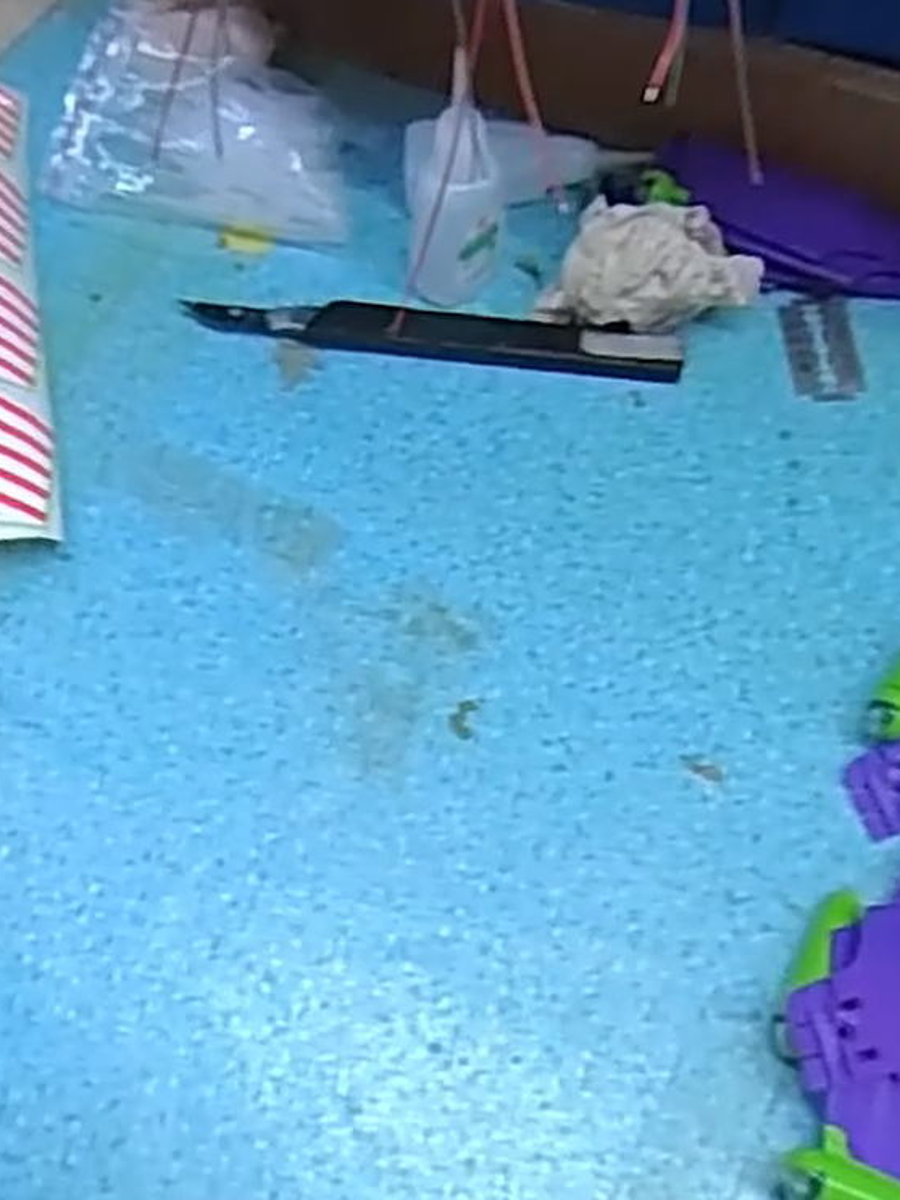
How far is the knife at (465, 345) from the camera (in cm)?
41.8
